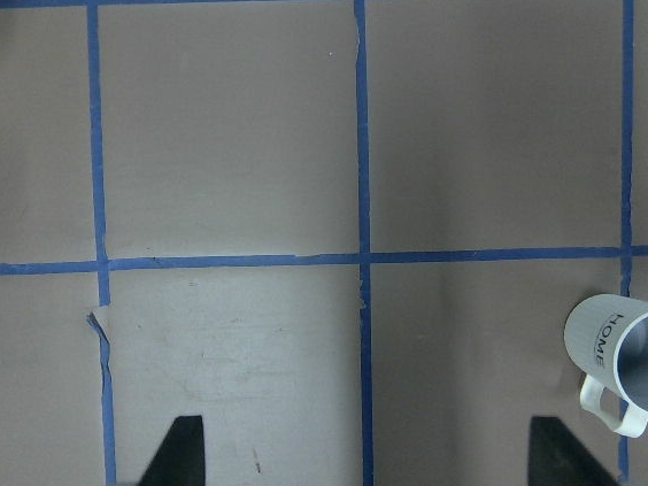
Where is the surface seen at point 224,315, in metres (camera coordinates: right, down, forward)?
(-0.091, 0.066, 0.488)

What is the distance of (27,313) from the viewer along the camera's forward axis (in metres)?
0.49

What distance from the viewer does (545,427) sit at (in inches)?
5.41

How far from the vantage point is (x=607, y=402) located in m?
0.50

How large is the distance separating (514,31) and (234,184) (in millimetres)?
286

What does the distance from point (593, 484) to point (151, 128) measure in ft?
1.48

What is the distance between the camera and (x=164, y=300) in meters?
0.49

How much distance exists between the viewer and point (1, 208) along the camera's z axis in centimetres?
48.0

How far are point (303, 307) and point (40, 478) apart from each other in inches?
11.56

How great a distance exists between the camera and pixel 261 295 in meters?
0.49

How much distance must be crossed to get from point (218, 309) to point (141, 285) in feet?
0.24

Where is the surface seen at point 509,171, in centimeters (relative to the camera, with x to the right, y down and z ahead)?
(16.8, -6.5, 48.4)

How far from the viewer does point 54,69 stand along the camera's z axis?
0.47 meters

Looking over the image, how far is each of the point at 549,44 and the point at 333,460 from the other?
1.403 feet

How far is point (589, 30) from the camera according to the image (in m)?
0.48

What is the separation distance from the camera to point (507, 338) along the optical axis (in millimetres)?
493

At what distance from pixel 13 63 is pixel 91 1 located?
90 millimetres

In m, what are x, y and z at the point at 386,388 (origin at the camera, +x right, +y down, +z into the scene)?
(0.058, 0.135, 0.494)
